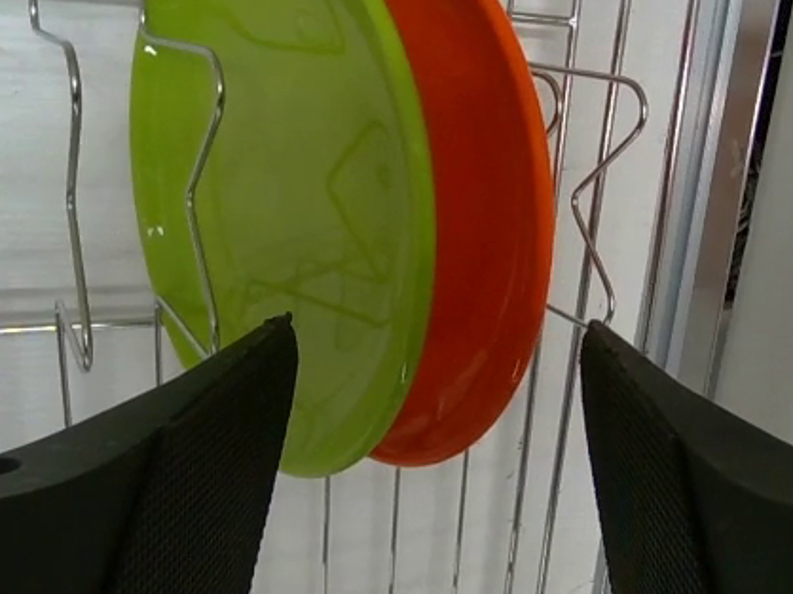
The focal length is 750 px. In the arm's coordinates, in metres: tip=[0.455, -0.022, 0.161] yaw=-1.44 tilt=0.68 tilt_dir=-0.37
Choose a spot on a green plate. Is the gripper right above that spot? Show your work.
Green plate: at (317, 181)
Where the gripper would land: (428, 328)
Error right in the picture ≈ -0.015 m
Error up in the picture ≈ 0.025 m
Picture right, in the arm's axes = (cos(yaw), sin(yaw)) = (cos(-1.44), sin(-1.44)) = (0.130, -0.991)
Picture up, in the arm's axes = (-sin(yaw), cos(yaw)) = (0.991, 0.130)
Move = error right × picture right + error up × picture up = -0.015 × (0.130, -0.991) + 0.025 × (0.991, 0.130) = (0.023, 0.018) m
Target = tip + move = (0.455, -0.022) + (0.023, 0.018) = (0.478, -0.004) m
Length of the move = √(0.023² + 0.018²) = 0.029 m
Lined up (within 0.02 m)? 0.029 ≥ 0.02, so no
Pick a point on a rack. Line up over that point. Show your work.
Rack: at (76, 327)
Where the gripper would land: (428, 328)
Error right in the picture ≈ -0.086 m
Error up in the picture ≈ -0.045 m
Picture right, in the arm's axes = (cos(yaw), sin(yaw)) = (cos(-1.44), sin(-1.44)) = (0.130, -0.991)
Picture up, in the arm's axes = (-sin(yaw), cos(yaw)) = (0.991, 0.130)
Move = error right × picture right + error up × picture up = -0.086 × (0.130, -0.991) + (-0.045) × (0.991, 0.130) = (-0.056, 0.079) m
Target = tip + move = (0.455, -0.022) + (-0.056, 0.079) = (0.399, 0.057) m
Length of the move = √((-0.056)² + 0.079²) = 0.097 m
Lined up before moving (within 0.02 m)? 0.097 ≥ 0.02, so no
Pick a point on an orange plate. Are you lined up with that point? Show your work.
Orange plate: at (460, 42)
Where the gripper would land: (428, 328)
Error right in the picture ≈ 0.014 m
Error up in the picture ≈ 0.057 m
Picture right, in the arm's axes = (cos(yaw), sin(yaw)) = (cos(-1.44), sin(-1.44)) = (0.130, -0.991)
Picture up, in the arm's axes = (-sin(yaw), cos(yaw)) = (0.991, 0.130)
Move = error right × picture right + error up × picture up = 0.014 × (0.130, -0.991) + 0.057 × (0.991, 0.130) = (0.058, -0.006) m
Target = tip + move = (0.455, -0.022) + (0.058, -0.006) = (0.513, -0.028) m
Length of the move = √(0.058² + (-0.006)²) = 0.058 m
Lined up (within 0.02 m)? 0.058 ≥ 0.02, so no
